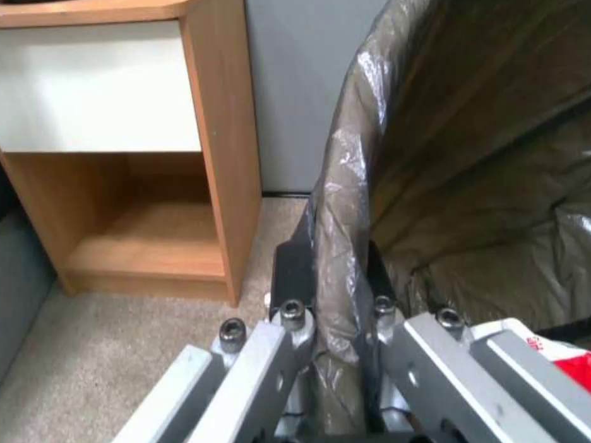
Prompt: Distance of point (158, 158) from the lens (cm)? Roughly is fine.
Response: 89

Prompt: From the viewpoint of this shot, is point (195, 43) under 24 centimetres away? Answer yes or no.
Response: No

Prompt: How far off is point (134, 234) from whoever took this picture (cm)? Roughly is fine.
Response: 74

